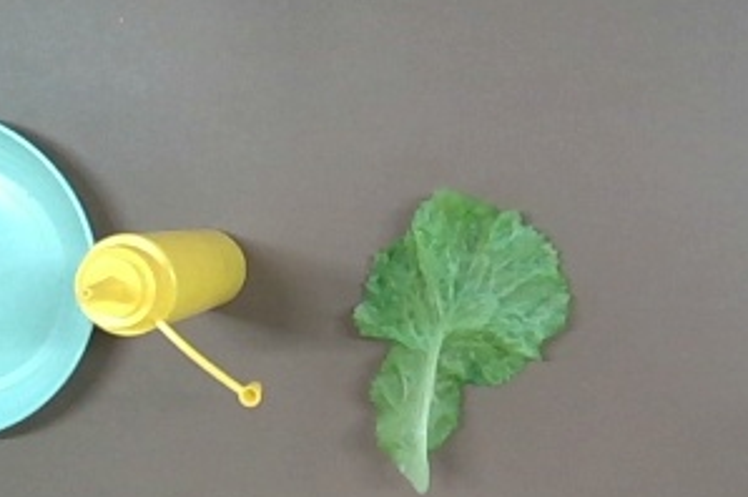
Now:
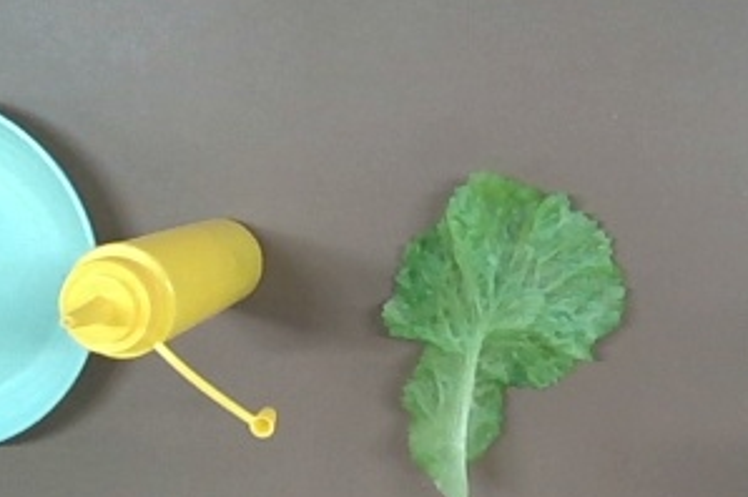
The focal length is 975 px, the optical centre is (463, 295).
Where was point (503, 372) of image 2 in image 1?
[461, 369]
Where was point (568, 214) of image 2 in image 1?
[519, 228]
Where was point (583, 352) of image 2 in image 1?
[532, 351]
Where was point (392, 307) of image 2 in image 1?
[362, 310]
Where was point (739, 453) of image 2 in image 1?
[671, 444]
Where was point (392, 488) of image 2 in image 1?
[359, 477]
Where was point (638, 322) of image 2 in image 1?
[581, 326]
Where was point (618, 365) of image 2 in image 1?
[564, 364]
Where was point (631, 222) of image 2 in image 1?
[575, 236]
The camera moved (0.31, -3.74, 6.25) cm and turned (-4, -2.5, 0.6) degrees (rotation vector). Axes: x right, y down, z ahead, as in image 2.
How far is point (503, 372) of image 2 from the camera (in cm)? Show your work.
In image 1: (461, 369)
Lens distortion: small
Without the rotation = (461, 369) rotated by (4, 2.5, -0.6) degrees = (504, 301)
Shift in y = 301 - 372 = -71 px
Pixels from centre = 301 - 295 = 6 px
Depth = (focal length × move down - pixels from centre × move ahead) / shift = (975 × (-3.74) - 6 × 6.25) / (-71) = (-3646.5 - 37.5) / (-71) = -3684 / (-71) = 51.9 cm
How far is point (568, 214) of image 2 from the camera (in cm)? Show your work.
In image 1: (519, 228)
Lens distortion: small
Without the rotation = (519, 228) rotated by (4, 2.5, -0.6) degrees = (561, 158)
Shift in y = 158 - 214 = -56 px
Pixels from centre = 158 - 295 = -137 px
Depth = (focal length × move down - pixels from centre × move ahead) / shift = (975 × (-3.74) - (-137) × 6.25) / (-56) = (-3646.5 - (-856.25)) / (-56) = -2790.25 / (-56) = 49.8 cm
